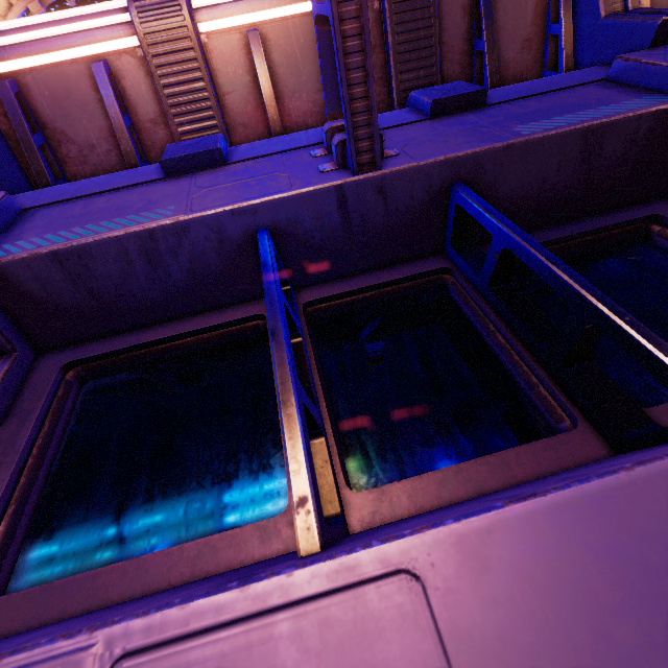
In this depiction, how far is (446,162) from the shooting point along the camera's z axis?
1.89 metres

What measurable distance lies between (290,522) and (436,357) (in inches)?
43.1

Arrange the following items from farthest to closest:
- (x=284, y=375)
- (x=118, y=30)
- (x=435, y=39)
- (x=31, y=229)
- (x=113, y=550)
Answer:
(x=435, y=39) > (x=118, y=30) > (x=31, y=229) > (x=113, y=550) > (x=284, y=375)

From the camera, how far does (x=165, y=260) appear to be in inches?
73.7

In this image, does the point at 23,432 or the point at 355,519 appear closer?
the point at 355,519

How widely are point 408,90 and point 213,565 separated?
346 centimetres

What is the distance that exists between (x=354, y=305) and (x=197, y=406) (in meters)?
1.07

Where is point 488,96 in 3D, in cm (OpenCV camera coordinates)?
(115, -176, 247)

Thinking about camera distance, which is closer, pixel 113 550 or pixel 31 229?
pixel 113 550

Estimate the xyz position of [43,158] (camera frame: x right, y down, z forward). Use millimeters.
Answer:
(-2201, -1332, 2529)

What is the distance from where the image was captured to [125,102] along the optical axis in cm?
261

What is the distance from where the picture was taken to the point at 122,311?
6.46 ft

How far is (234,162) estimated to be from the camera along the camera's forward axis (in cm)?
225

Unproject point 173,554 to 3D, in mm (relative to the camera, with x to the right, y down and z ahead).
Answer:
(-561, 773, 1170)

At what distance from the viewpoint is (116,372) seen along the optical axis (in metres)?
2.04

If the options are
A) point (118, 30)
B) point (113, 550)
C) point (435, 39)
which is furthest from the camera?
point (435, 39)

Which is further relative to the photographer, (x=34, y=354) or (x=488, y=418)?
(x=34, y=354)

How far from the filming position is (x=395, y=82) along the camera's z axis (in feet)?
9.10

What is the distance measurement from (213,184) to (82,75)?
159cm

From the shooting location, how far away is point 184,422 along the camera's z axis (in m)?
1.75

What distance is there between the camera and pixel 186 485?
152 centimetres

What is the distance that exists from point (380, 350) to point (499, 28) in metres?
3.02

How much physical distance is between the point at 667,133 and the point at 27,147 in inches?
170
